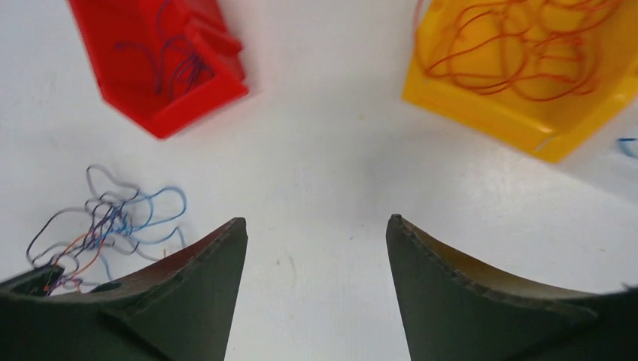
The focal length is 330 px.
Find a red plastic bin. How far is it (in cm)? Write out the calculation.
Location: (116, 22)
Edge pixels: (95, 76), (227, 30)
Span in pixels = √((227 - 95)² + (76 - 30)²) = 140 px
Actual span ≈ 12.9 cm
Distance from the camera = focal length × actual span / span in pixels = 330 × 12.9 / 140 = 30.4 cm
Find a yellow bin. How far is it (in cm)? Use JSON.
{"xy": [539, 123], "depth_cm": 21.4}
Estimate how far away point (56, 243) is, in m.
0.46
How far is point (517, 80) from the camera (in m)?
0.25
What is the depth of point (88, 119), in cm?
41.9
